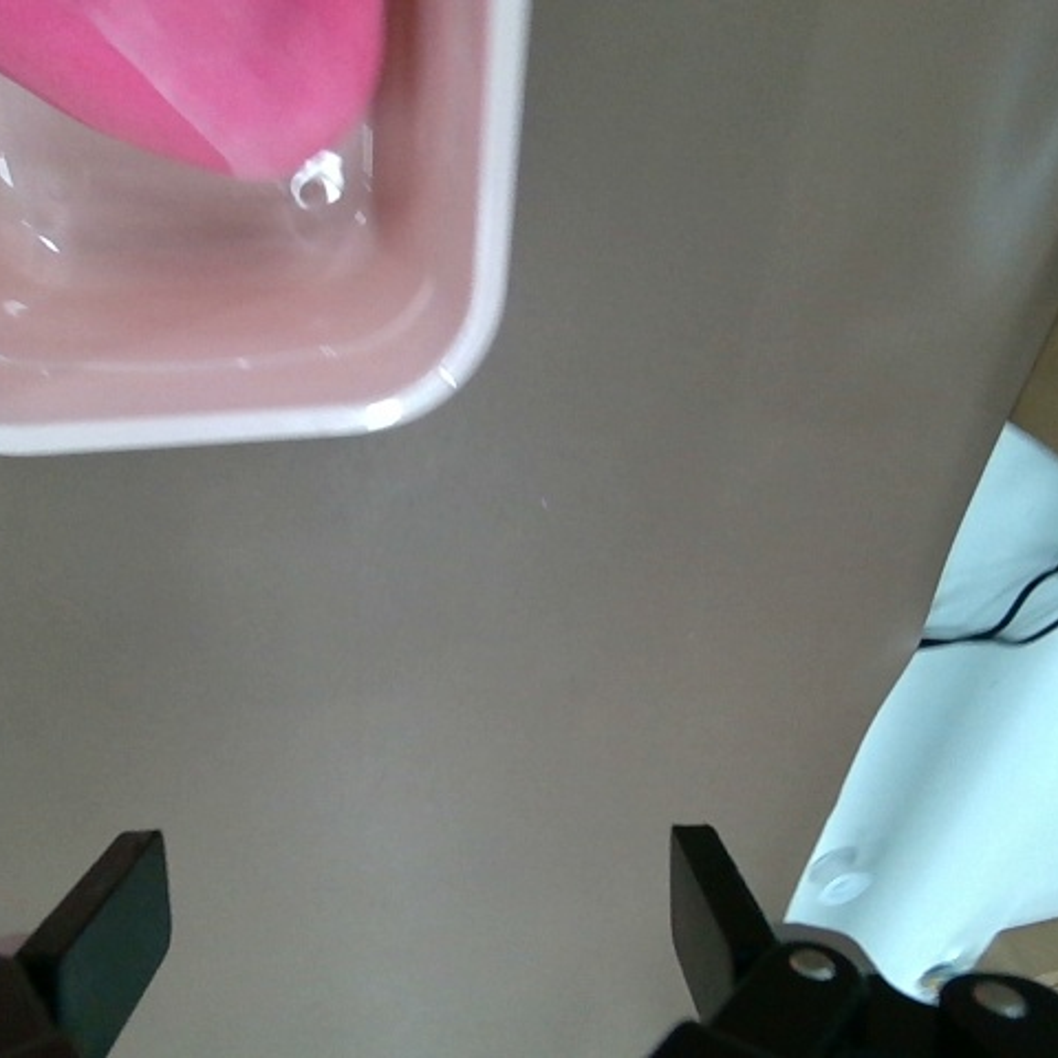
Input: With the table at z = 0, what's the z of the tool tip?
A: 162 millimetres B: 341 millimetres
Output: B: 341 millimetres
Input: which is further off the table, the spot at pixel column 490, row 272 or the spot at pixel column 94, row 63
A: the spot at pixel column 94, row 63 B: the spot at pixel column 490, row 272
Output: B: the spot at pixel column 490, row 272
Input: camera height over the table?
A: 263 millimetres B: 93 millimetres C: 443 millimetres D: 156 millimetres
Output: C: 443 millimetres
